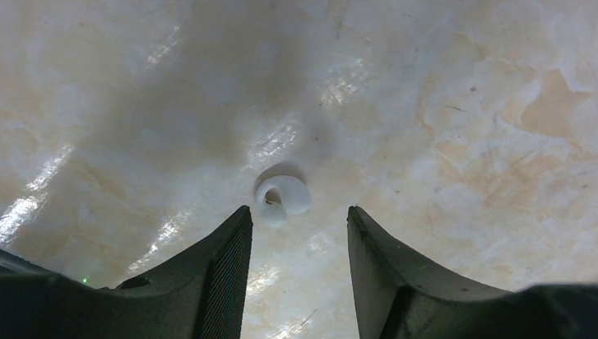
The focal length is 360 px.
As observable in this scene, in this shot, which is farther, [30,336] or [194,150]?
[194,150]

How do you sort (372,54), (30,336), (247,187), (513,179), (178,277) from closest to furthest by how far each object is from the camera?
(30,336), (178,277), (372,54), (247,187), (513,179)

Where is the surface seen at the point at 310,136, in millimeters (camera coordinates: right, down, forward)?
(5, -14, 159)

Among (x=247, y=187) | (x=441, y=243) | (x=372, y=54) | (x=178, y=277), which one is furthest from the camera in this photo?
(x=441, y=243)

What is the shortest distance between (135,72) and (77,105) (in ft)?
0.09

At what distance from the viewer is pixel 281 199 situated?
0.18 meters

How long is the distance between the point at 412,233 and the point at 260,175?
0.10m

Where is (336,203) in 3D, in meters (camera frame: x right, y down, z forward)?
(0.019, 0.018, 0.184)

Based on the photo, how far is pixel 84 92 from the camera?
13.4 cm

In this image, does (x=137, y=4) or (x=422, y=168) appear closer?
(x=137, y=4)

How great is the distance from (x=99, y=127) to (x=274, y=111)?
0.234ft

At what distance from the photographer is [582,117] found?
0.17 metres

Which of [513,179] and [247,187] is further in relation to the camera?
[513,179]

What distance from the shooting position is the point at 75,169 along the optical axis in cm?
15.2

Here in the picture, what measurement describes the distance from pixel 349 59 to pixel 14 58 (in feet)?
0.40

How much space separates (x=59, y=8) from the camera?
11.7 cm

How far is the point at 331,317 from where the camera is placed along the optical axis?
9.65 inches

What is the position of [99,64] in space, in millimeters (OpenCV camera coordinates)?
(-73, -38, 129)

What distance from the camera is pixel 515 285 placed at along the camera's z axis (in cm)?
25.4

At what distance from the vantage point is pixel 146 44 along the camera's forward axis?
127 millimetres

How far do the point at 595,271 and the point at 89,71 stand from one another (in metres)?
0.34

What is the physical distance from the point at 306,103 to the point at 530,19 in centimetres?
9.6

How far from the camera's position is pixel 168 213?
0.17m
